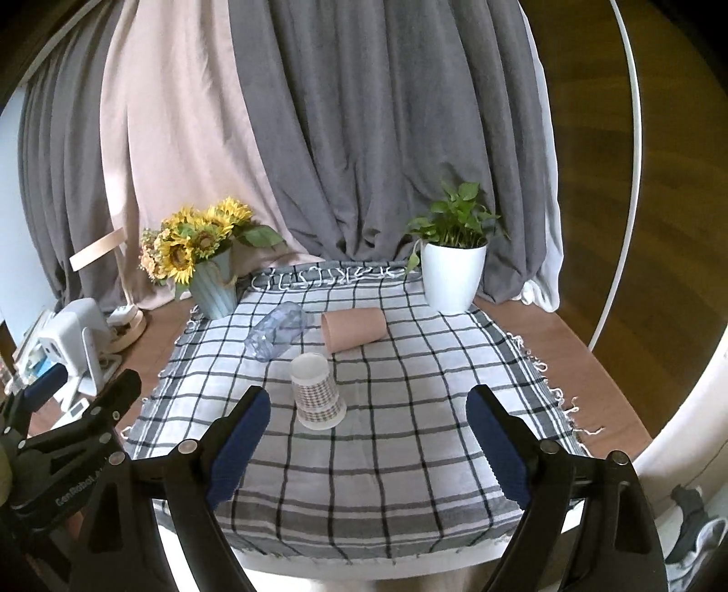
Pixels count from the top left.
Side to side, the width of the checkered paper cup at (319,405) is about 2.2 inches.
The span of the white plant pot at (451,272) from edge to edge is 4.9 inches.
Along the camera's viewing axis, the checkered paper cup at (319,405) is 13.9 inches out.
In camera coordinates, the white plant pot at (451,272) has a depth of 21.2 inches.
From where the picture was taken, the checked cloth at (400,479) is about 11.8 inches away.
